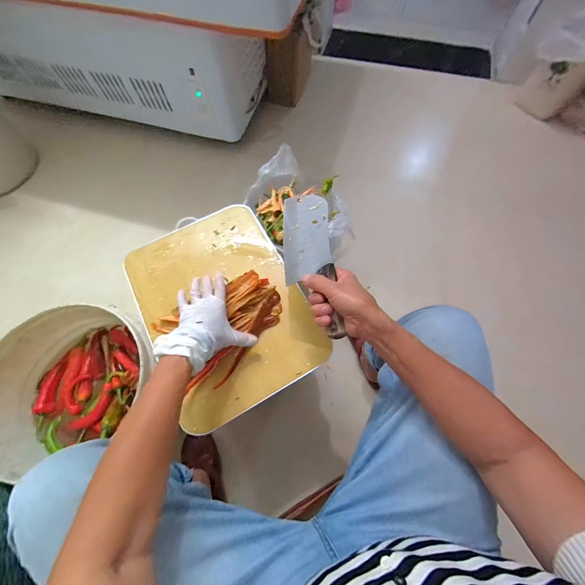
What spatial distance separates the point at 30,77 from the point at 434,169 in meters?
2.07

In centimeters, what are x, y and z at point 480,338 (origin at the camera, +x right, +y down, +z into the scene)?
(27.5, 6.8, 39.5)

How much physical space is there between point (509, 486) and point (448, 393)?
10.4cm

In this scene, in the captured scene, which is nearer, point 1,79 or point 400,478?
point 400,478

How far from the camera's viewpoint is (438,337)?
0.40 metres

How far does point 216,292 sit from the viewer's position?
468mm

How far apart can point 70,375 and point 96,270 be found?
478mm

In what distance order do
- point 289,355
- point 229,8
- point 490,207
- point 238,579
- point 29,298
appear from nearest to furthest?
point 238,579
point 289,355
point 29,298
point 490,207
point 229,8

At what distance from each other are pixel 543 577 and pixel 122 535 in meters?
0.34

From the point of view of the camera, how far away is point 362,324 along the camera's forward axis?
0.35 m

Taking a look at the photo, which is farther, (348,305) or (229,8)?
(229,8)

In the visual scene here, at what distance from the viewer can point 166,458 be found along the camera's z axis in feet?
0.94

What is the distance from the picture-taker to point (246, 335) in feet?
1.50

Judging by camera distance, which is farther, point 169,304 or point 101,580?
point 169,304

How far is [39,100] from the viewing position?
1.22m

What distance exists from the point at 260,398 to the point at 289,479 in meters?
0.39

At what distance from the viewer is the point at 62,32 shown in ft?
2.93

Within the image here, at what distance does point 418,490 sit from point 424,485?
0.034 ft

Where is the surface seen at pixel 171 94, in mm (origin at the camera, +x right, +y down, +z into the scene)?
(-449, -736, 1004)

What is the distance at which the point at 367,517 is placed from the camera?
0.37 m

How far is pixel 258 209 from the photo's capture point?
74.0 cm

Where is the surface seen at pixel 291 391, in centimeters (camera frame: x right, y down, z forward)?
(-0.3, 29.0, 79.0)

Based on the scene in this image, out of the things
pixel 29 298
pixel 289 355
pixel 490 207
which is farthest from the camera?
pixel 490 207
